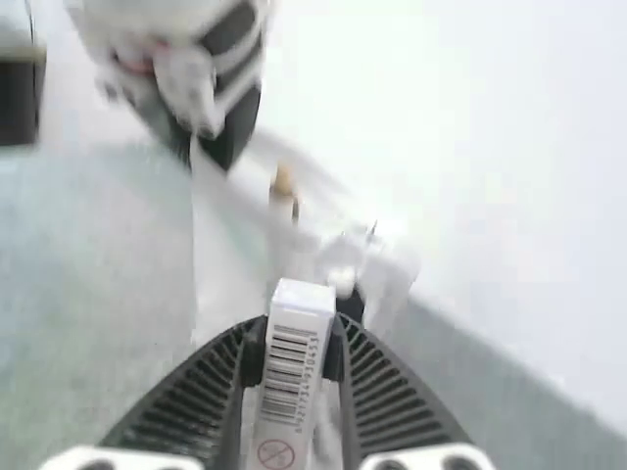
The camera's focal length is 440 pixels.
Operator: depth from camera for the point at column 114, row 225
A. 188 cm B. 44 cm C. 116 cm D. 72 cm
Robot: B. 44 cm
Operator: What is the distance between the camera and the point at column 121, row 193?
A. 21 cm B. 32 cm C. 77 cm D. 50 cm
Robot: D. 50 cm
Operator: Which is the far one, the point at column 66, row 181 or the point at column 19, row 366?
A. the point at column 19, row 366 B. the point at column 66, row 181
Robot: B. the point at column 66, row 181
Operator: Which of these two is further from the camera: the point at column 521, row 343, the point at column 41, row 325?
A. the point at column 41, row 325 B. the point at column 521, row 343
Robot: B. the point at column 521, row 343
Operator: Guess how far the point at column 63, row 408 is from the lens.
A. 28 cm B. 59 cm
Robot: A. 28 cm
